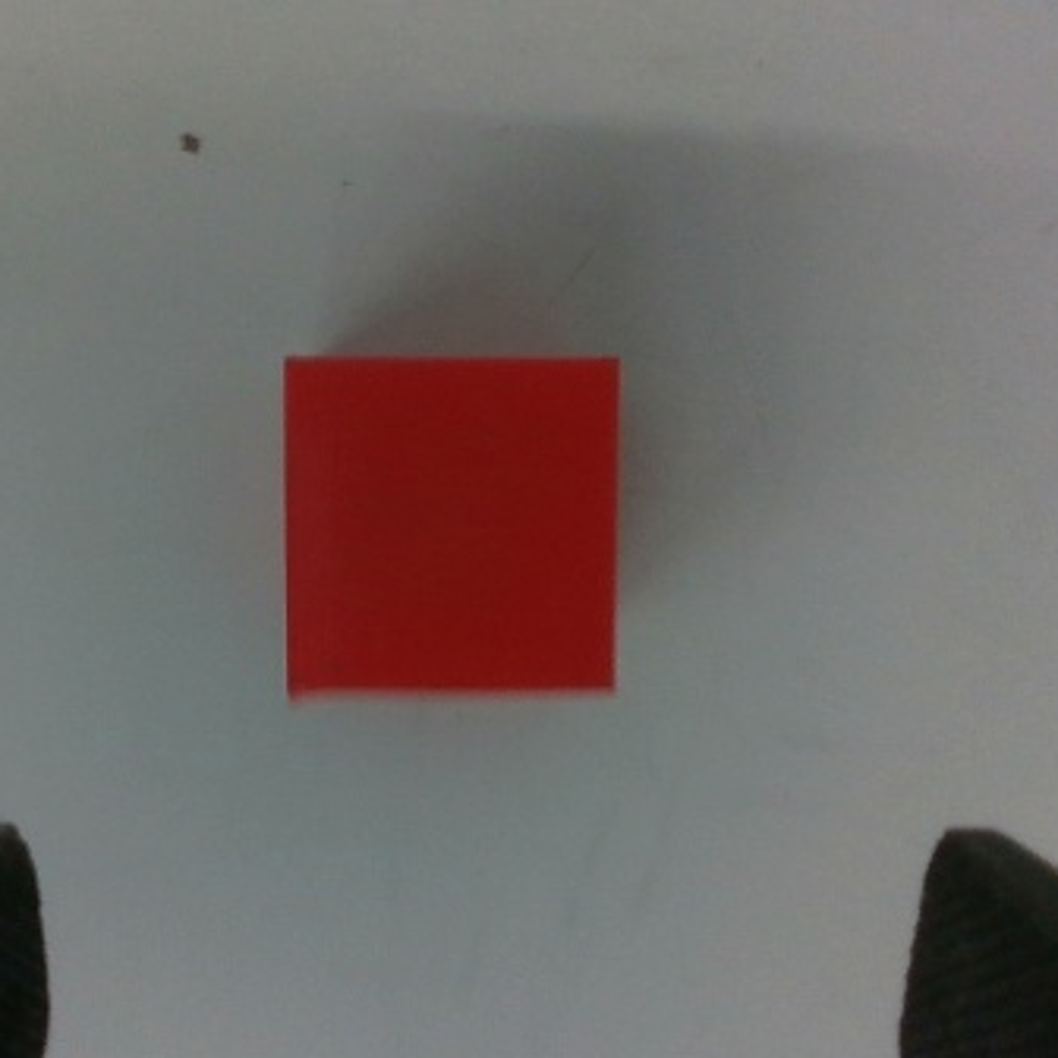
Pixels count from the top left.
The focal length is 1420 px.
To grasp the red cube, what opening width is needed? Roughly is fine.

5 centimetres.

